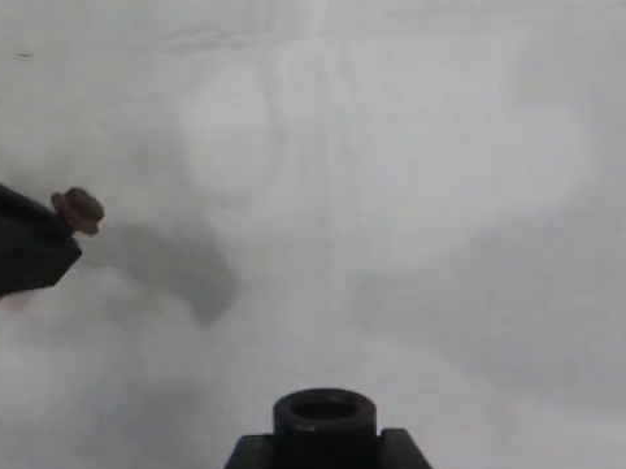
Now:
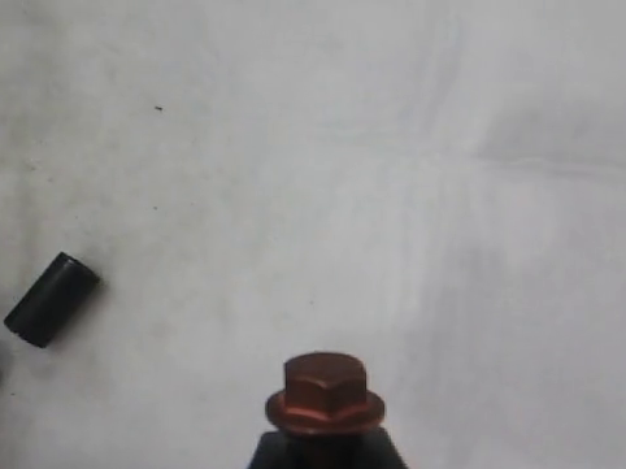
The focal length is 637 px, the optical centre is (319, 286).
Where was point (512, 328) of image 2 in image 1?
[506, 182]
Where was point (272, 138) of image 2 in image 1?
[255, 61]
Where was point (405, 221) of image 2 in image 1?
[387, 106]
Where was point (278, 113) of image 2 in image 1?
[257, 37]
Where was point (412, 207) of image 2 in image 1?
[391, 91]
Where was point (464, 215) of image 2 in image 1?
[442, 86]
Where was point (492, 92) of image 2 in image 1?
out of view
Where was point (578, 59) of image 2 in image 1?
out of view
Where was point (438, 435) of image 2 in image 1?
[448, 298]
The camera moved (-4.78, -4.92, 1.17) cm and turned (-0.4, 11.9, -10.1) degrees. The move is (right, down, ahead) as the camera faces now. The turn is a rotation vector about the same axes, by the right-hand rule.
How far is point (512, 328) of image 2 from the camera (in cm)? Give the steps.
Match in image 1: (506, 182)
Lens distortion: small
Without the rotation = (506, 182) rotated by (0.4, -11.9, 10.1) degrees = (384, 203)
Disparity in x = 384 - 512 = -128 px
Pixels from centre = 384 - 319 = 65 px
Depth = (focal length * move right - pixels from centre * move ahead) / disparity = (637 * (-4.78) - 65 * 1.17) / (-128) = (-3044.86 - 76.05) / (-128) = -3120.91 / (-128) = 24.4 cm
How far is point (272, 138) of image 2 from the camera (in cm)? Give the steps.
Match in image 1: (255, 61)
Lens distortion: small
Without the rotation = (255, 61) rotated by (0.4, -11.9, 10.1) degrees = (160, 28)
Disparity in x = 160 - 272 = -112 px
Pixels from centre = 160 - 319 = -159 px
Depth = (focal length * move right - pixels from centre * move ahead) / disparity = (637 * (-4.78) - (-159) * 1.17) / (-112) = (-3044.86 - (-186.03)) / (-112) = -2858.83 / (-112) = 25.5 cm
